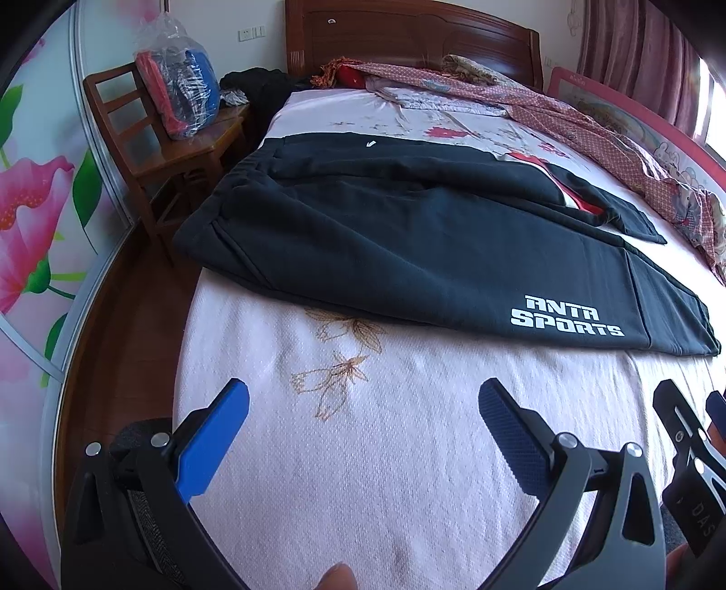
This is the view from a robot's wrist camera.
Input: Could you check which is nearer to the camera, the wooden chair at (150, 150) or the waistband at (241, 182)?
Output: waistband
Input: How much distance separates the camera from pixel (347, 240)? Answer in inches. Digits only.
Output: 8.4
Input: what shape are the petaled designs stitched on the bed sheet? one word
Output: flowers
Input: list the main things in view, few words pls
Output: bed, dark pants, chair, plastic bag, quilt, curtain
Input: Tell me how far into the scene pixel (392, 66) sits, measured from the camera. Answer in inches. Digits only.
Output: 34.8
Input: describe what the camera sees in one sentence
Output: A pair of dark sports pants is laid out across a bed with a pale sheet, with a wooden chair beside it and gripper jaws in the foreground.
